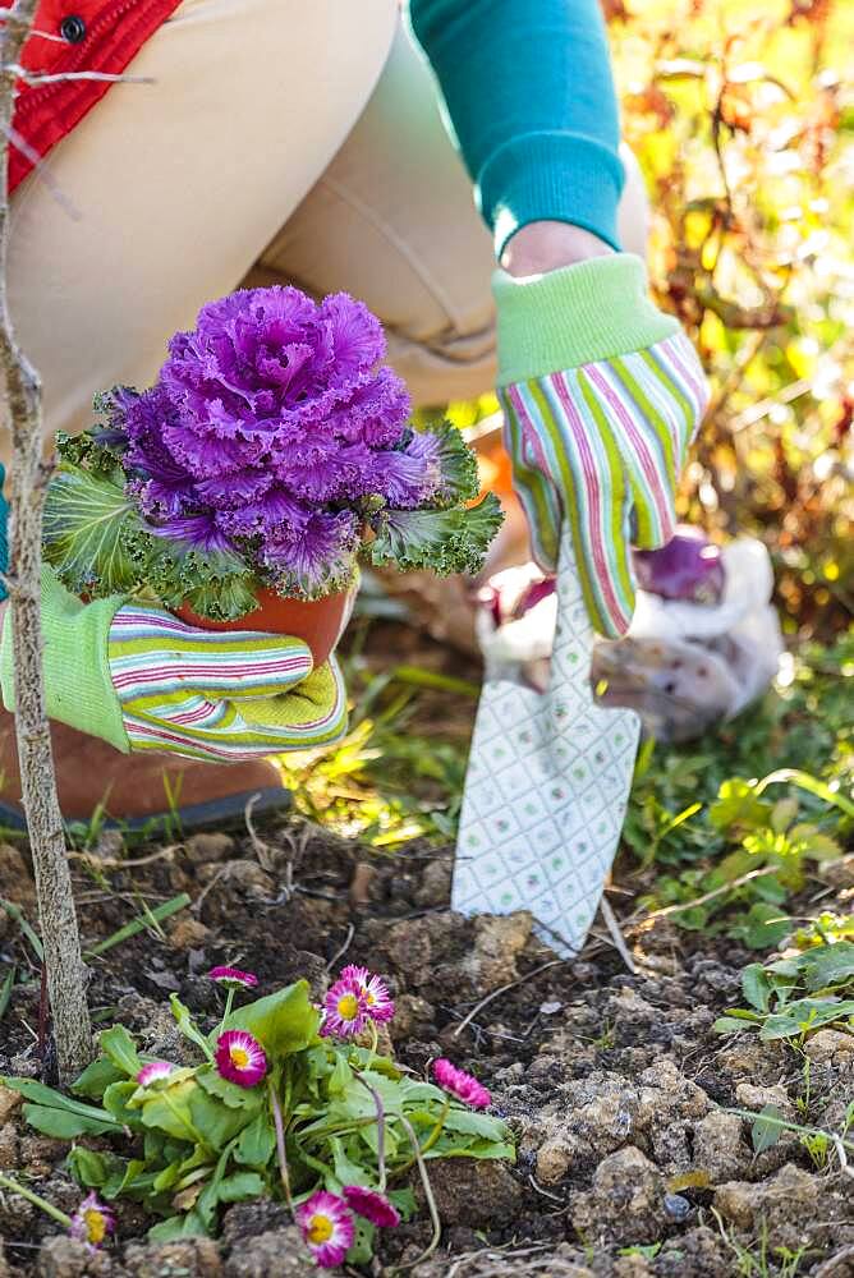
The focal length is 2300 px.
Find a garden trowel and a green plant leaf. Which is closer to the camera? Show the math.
Garden trowel: pixel (547, 785), depth ≈ 123.6 cm
Green plant leaf: pixel (436, 538), depth ≈ 105.6 cm
Depths: 105.6 < 123.6
Closer: green plant leaf
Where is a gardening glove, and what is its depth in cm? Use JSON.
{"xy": [596, 418], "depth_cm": 117.5}
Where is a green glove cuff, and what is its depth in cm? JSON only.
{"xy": [575, 317], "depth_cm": 117.9}
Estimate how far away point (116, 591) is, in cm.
105.7
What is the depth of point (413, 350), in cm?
149.1
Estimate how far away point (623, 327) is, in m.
1.185
